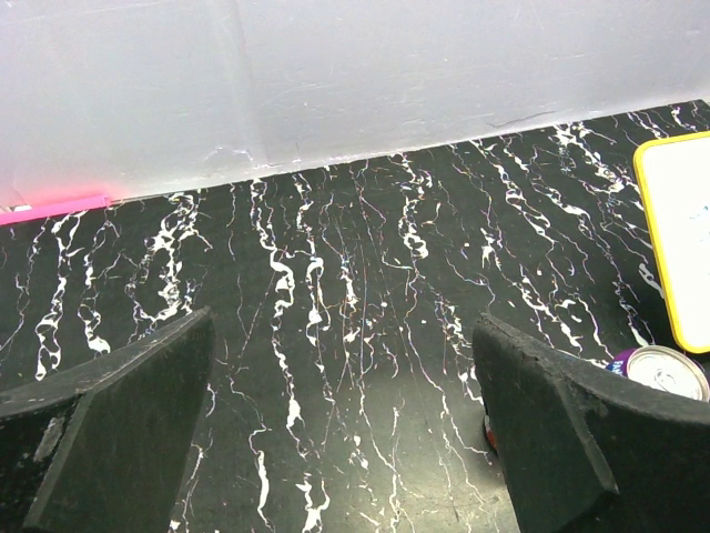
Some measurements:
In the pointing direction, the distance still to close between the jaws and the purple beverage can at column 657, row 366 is 6.9 cm.
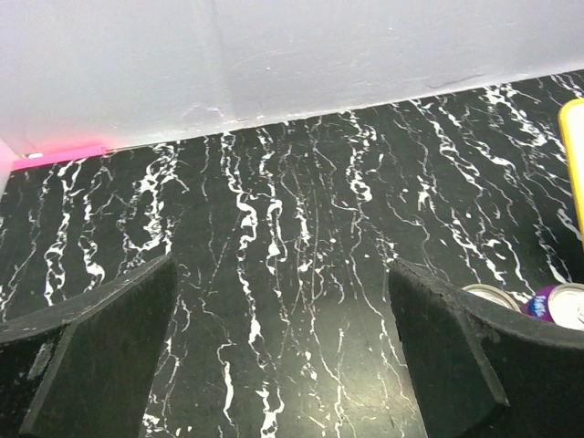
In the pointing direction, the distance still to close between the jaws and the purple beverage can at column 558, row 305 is 5.6 cm.
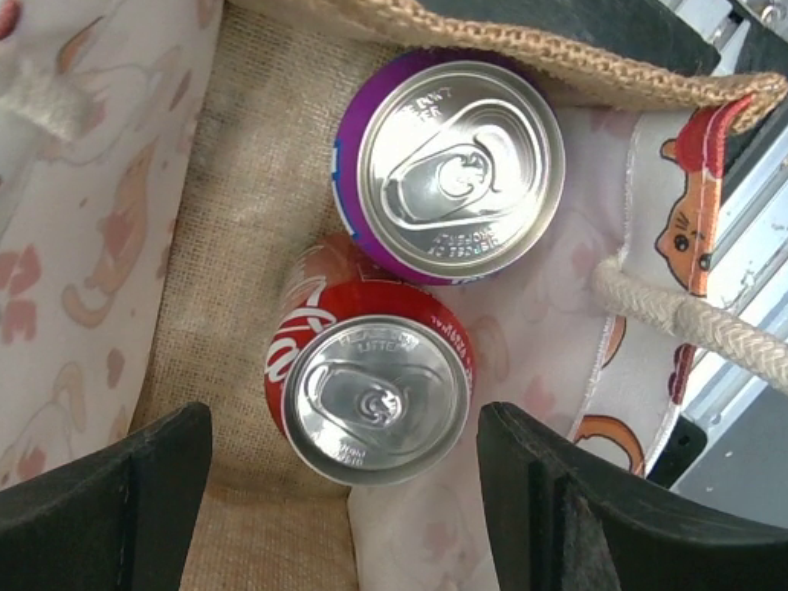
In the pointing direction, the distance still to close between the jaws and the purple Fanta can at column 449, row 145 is 5.1 cm.
